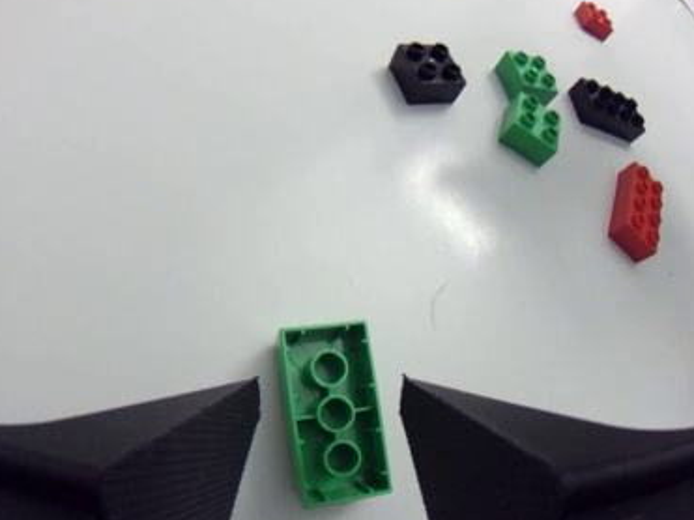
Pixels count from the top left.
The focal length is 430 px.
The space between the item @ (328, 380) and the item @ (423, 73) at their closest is 13.0 cm.
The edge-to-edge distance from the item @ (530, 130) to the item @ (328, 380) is 14.3 cm.
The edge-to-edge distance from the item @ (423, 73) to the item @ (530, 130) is 3.0 cm.
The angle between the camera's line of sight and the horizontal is 66 degrees.
